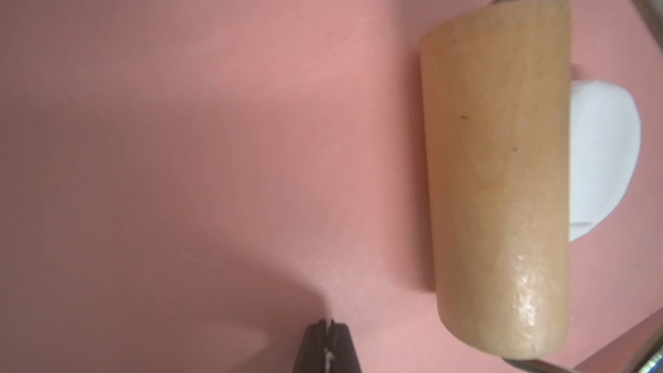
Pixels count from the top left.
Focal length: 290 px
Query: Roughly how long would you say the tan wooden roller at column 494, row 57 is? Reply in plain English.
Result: 95 millimeters, roughly.
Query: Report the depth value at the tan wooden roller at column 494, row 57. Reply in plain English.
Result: Somewhere near 75 millimeters.
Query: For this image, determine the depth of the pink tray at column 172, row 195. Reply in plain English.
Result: Roughly 76 millimeters.
